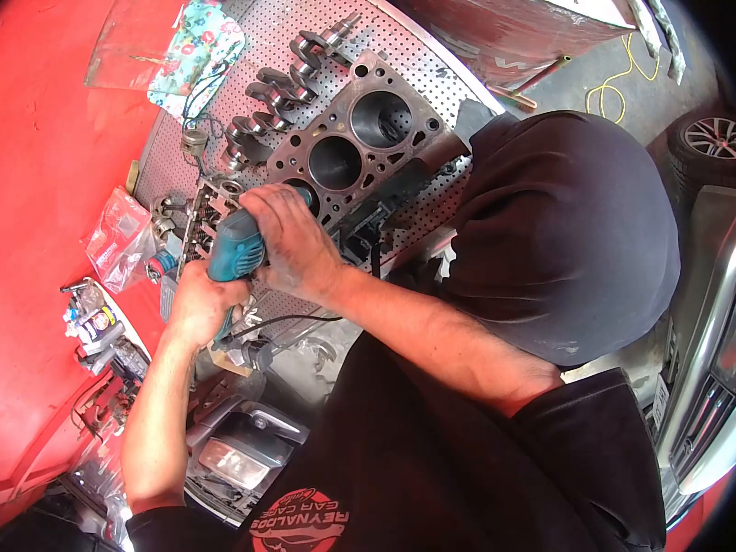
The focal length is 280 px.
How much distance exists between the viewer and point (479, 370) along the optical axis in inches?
8.60

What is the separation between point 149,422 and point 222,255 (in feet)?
0.646

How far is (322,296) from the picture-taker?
1.010 ft

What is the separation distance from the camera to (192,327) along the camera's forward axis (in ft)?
0.775

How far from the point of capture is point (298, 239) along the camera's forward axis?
0.926 ft

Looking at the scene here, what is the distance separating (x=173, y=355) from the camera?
224mm

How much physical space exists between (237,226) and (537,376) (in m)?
0.295

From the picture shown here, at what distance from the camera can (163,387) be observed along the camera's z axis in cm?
21.2

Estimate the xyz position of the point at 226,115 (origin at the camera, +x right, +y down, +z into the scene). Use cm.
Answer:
(-34.3, -40.8, 56.2)

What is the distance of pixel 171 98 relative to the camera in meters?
0.523

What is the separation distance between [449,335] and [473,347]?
0.083 ft

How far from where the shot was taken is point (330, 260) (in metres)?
0.314

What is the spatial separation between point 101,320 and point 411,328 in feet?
3.468

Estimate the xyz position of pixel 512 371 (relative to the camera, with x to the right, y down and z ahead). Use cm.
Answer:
(12.1, 7.7, 20.3)

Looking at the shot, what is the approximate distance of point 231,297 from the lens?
0.257 metres

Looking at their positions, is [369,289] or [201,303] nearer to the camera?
[201,303]

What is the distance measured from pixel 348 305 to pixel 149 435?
0.265m

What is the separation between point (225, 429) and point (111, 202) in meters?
1.336

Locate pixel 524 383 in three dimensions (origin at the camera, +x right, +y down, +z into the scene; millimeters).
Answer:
(129, 85, 193)

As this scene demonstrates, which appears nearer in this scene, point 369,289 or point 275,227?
point 275,227
